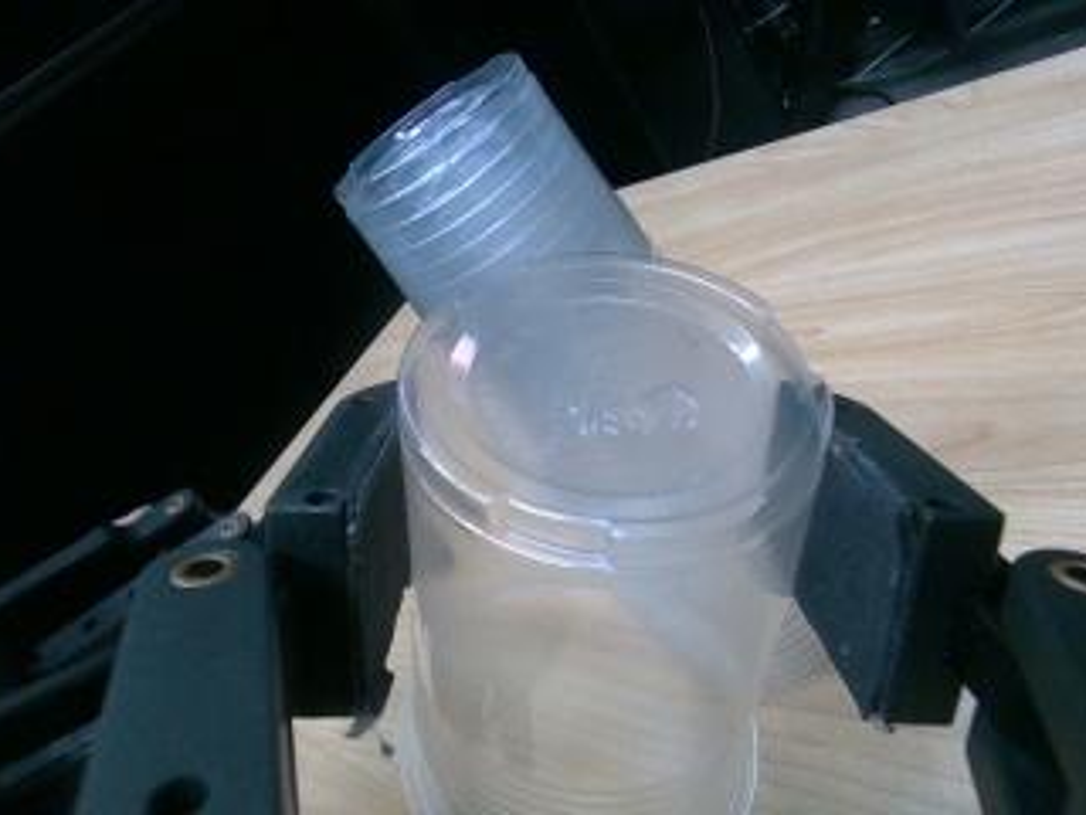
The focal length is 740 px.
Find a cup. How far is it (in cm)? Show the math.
Pixel: (615, 415)
Edge pixels: (412, 534), (802, 534)
Size in pixels = 802 - 412 = 390 px
True size ≈ 4.5 cm
Distance = focal length · true size / size in pixels = 740 · 4.5 / 390 = 8.5 cm
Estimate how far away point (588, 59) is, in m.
1.433
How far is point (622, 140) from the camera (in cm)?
154.7
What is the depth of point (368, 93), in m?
1.046
